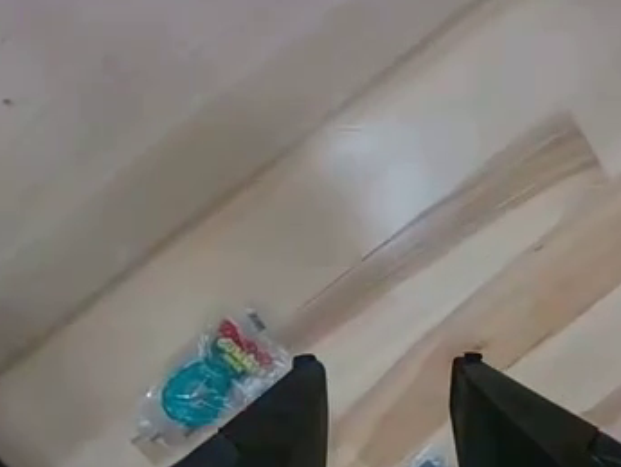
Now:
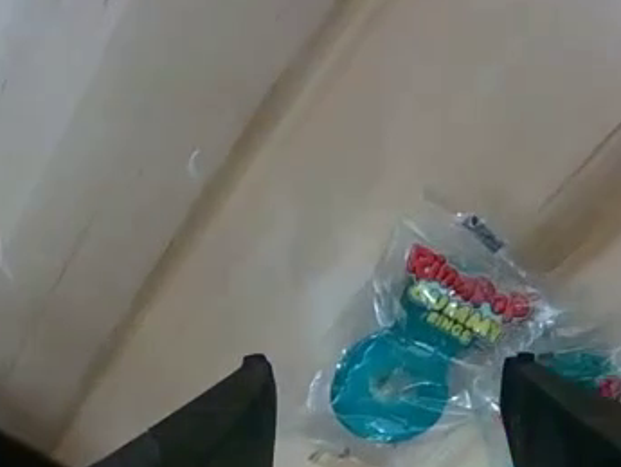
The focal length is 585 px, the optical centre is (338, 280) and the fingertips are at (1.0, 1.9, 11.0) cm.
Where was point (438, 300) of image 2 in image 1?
[230, 348]
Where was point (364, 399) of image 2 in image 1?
[181, 398]
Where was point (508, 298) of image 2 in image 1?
[263, 354]
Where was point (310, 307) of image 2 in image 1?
[163, 342]
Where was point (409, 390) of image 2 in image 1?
[205, 395]
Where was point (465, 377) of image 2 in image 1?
[235, 391]
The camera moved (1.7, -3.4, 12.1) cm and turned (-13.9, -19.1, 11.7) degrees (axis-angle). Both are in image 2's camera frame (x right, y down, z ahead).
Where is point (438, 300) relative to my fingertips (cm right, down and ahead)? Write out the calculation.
Same point in image 1: (230, 348)
Lens distortion: small
Corrected for the turn = (230, 348) rotated by (13.9, 19.1, -11.7) degrees = (428, 205)
Shift in y = 205 - 300 = -95 px
Pixels from centre = 205 - 280 = -75 px
Depth = (focal length · move down - pixels from centre · move ahead) / shift = (585 · (-3.4) - (-75) · 12.1) / (-95) = (-1989 - (-907.5)) / (-95) = -1081.5 / (-95) = 11.4 cm
Right of the camera = (x - centre x) · depth / focal length = (438 - 338) · 11.4 / 585 = 1.9 cm
Down from the camera = (y - centre y) · depth / focal length = (300 - 280) · 11.4 / 585 = 0.4 cm
Offset = (right, down, depth) - fingertips = (1.9, 0.4, 11.4) - (1.0, 1.9, 11.0) = (0.9, -1.5, 0.4) cm
Between the fingers? maybe
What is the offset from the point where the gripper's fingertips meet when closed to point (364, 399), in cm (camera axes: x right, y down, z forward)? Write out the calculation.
Same point in image 1: (181, 398)
Lens distortion: small
Corrected for the turn = (181, 398) rotated by (13.9, 19.1, -11.7) degrees = (392, 261)
Shift in y = 261 - 399 = -138 px
Pixels from centre = 261 - 280 = -19 px
Depth = (focal length · move down - pixels from centre · move ahead) / shift = (585 · (-3.4) - (-19) · 12.1) / (-138) = (-1989 - (-229.9)) / (-138) = -1759.1 / (-138) = 12.7 cm
Right of the camera = (x - centre x) · depth / focal length = (364 - 338) · 12.7 / 585 = 0.6 cm
Down from the camera = (y - centre y) · depth / focal length = (399 - 280) · 12.7 / 585 = 2.6 cm
Offset = (right, down, depth) - fingertips = (0.6, 2.6, 12.7) - (1.0, 1.9, 11.0) = (-0.4, 0.7, 1.7) cm
Between the fingers? maybe
